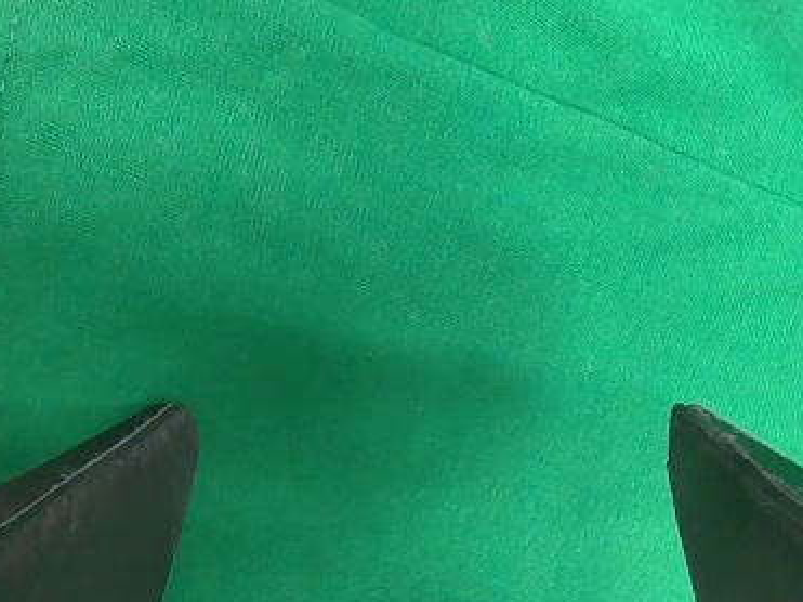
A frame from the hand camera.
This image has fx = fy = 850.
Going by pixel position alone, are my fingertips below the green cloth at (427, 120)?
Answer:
Yes.
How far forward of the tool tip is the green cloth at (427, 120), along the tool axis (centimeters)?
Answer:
The green cloth at (427, 120): 4.9 centimeters.
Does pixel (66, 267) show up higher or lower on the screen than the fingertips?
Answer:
In the camera image, pixel (66, 267) appears higher than the fingertips.
